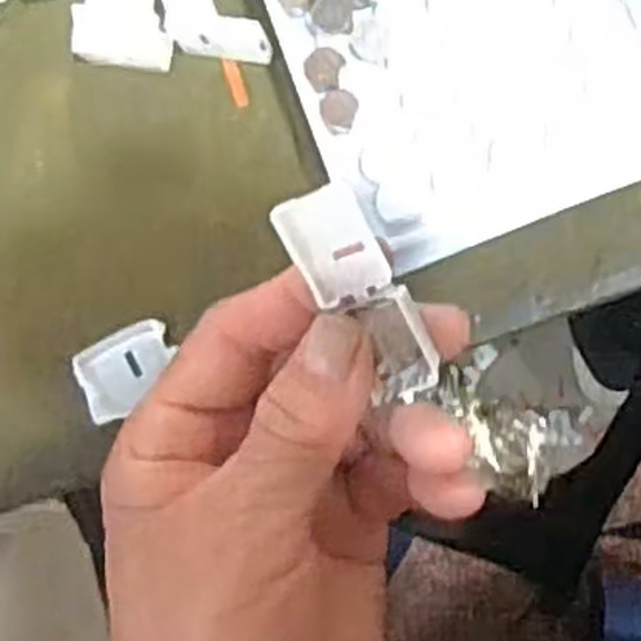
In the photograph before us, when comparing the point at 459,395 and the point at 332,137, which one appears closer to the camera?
the point at 332,137

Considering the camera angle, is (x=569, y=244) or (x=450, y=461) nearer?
(x=450, y=461)

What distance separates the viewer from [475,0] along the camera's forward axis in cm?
26.4

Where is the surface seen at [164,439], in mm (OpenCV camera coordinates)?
(-37, 29, 248)

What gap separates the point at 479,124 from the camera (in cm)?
26.5

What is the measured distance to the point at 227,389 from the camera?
0.250 meters

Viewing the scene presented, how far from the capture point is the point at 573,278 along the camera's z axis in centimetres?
27.9

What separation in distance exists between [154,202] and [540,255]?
0.114 m

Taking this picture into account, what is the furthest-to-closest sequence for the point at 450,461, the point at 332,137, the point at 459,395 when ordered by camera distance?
1. the point at 459,395
2. the point at 332,137
3. the point at 450,461

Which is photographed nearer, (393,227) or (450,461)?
(450,461)

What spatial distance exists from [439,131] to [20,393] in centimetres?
14.3

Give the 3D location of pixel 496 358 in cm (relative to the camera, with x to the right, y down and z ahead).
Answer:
(17.4, 3.7, 97.1)

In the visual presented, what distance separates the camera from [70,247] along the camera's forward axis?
0.994 ft

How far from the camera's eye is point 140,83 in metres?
0.303

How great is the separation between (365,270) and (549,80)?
0.255 feet

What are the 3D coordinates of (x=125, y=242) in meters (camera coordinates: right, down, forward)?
(-0.056, -0.023, 0.302)

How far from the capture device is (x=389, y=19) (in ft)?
0.868

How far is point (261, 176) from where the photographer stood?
295 mm

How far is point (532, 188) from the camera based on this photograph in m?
0.267

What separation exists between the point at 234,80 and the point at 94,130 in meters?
0.044

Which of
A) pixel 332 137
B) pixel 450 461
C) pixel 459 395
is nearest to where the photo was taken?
pixel 450 461

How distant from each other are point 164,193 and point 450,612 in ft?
0.648

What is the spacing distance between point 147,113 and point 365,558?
145 millimetres
